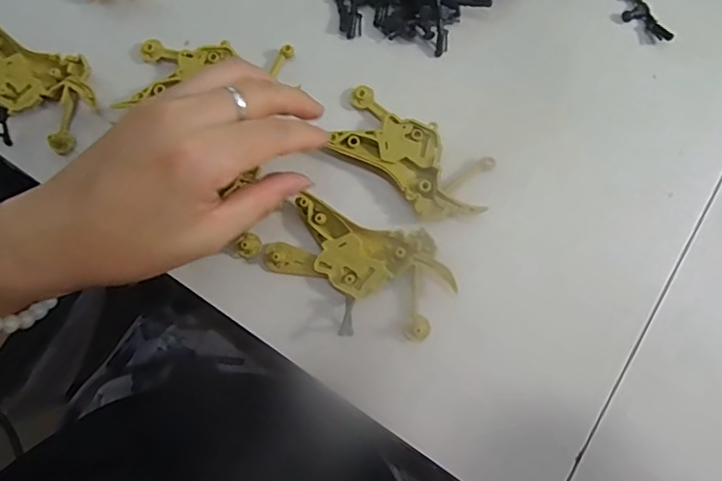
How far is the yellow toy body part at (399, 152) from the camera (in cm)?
30.2
